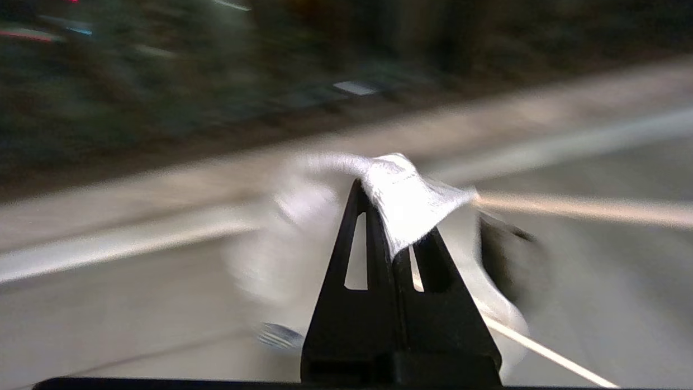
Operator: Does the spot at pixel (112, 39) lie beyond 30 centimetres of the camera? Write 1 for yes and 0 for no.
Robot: 1
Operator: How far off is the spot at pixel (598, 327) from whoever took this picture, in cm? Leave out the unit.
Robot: 86.0
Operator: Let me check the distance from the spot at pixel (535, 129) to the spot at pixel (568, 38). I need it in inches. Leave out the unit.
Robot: 7.7
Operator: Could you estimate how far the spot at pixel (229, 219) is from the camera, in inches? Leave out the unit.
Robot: 36.8
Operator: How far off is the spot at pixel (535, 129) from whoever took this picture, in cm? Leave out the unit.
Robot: 81.7
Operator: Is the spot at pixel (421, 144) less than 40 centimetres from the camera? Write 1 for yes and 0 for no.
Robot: 0
